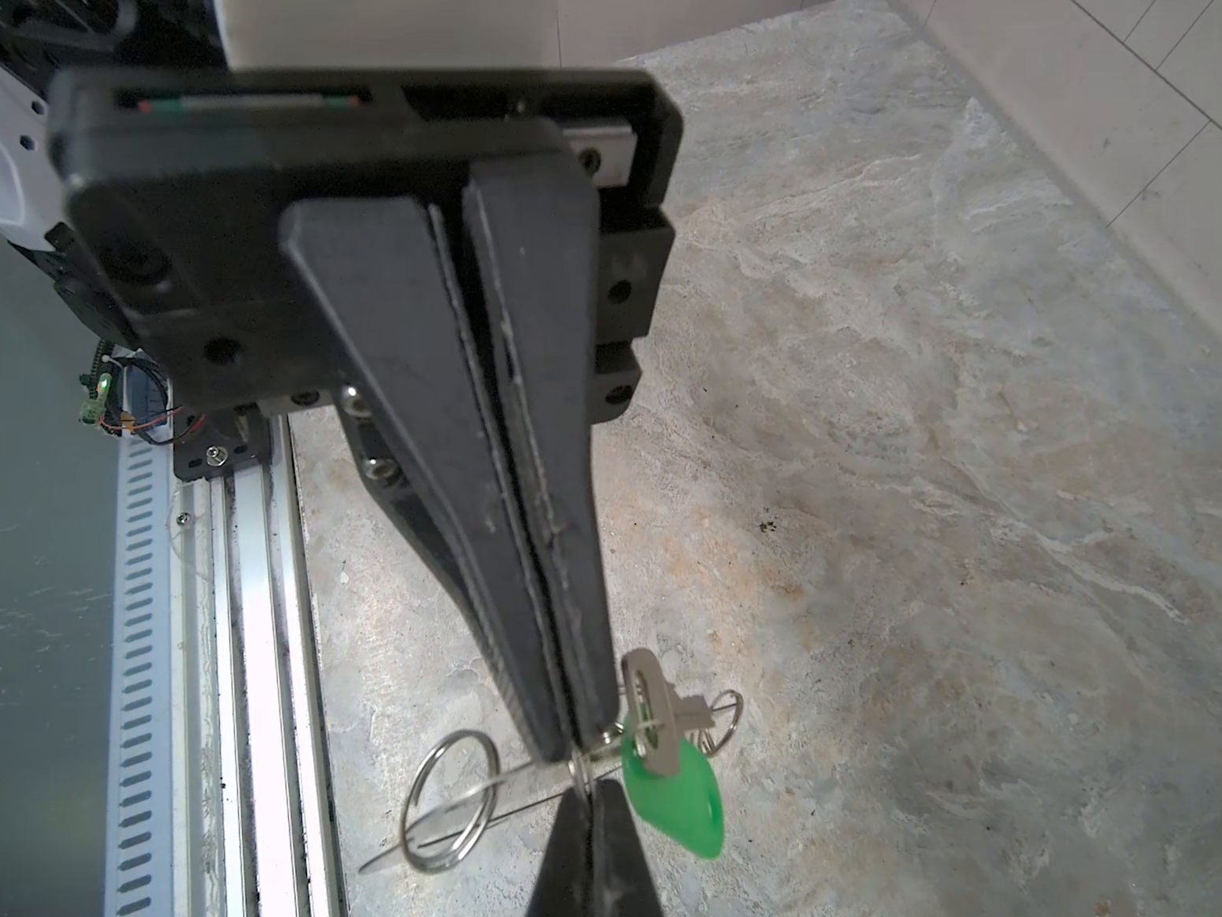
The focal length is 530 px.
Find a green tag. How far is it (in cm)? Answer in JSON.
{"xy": [693, 789], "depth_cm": 11.5}
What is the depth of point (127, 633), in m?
0.369
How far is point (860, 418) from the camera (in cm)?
40.7
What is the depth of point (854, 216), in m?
0.481
